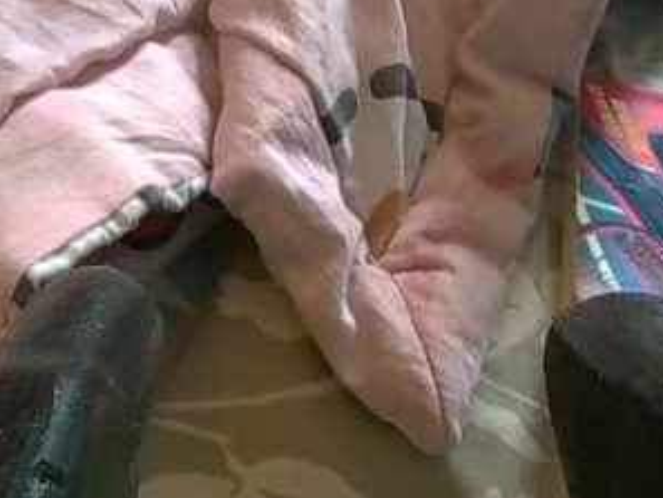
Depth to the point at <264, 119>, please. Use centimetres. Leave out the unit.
28.1
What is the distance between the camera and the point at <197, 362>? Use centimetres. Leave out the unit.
29.8
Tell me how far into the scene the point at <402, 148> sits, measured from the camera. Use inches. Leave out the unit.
12.5
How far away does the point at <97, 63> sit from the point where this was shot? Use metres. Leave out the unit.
0.277
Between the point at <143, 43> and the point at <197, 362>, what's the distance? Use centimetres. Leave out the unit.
10.7
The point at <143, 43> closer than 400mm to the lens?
Yep
